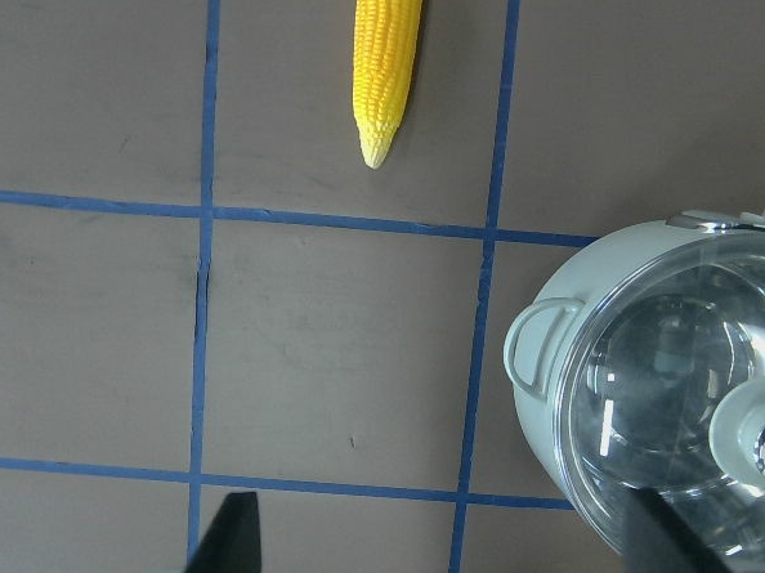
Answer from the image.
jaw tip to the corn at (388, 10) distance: 15 in
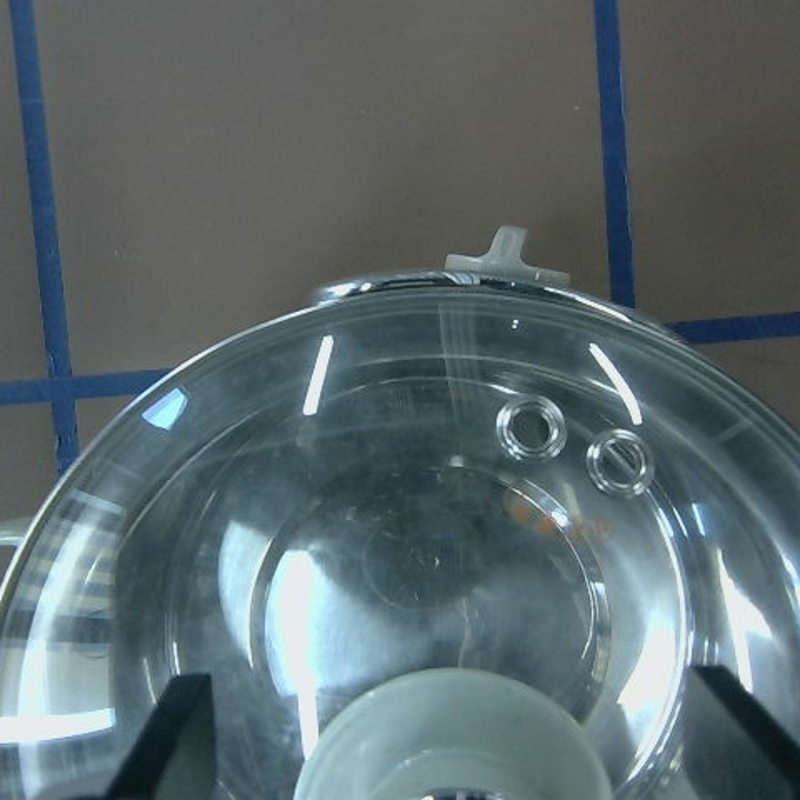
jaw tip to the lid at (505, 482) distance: 5 in
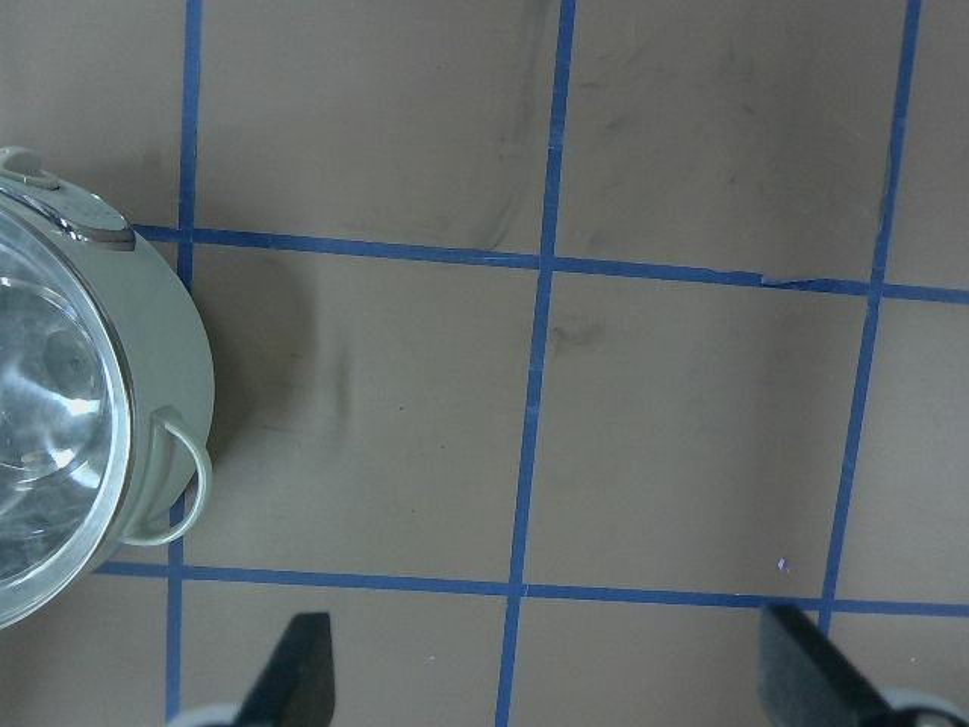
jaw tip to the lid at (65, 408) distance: 16 in
